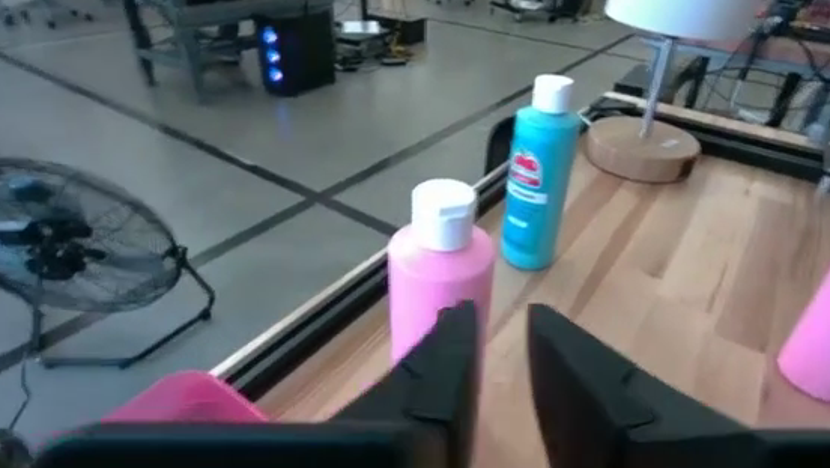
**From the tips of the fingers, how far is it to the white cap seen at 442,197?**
107 mm in a straight line.

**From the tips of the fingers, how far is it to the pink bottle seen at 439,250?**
107 mm in a straight line.

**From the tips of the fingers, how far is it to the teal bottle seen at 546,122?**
281 mm in a straight line.

